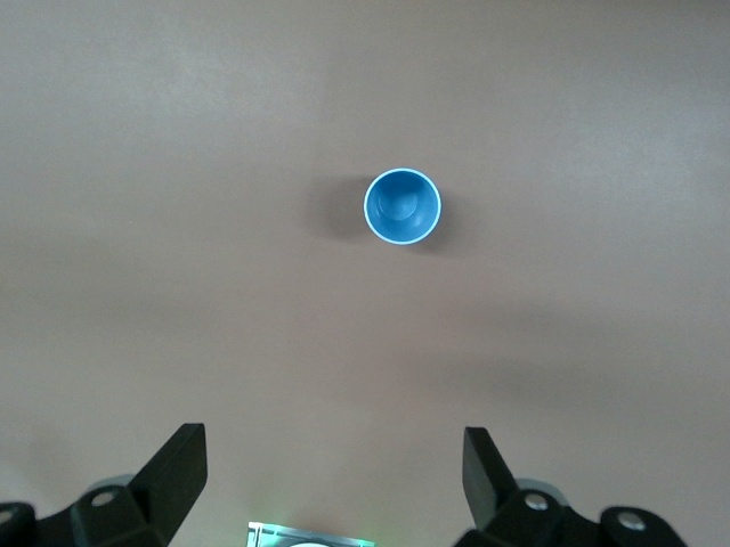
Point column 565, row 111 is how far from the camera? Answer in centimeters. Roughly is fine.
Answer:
roughly 53 cm
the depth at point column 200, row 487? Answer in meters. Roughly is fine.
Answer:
roughly 0.15 m
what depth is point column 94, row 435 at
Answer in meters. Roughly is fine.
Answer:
roughly 0.63 m
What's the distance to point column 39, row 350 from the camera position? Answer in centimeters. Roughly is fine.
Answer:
roughly 61 cm
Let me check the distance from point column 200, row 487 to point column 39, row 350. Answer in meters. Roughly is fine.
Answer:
roughly 0.61 m
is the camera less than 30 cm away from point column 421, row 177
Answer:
no
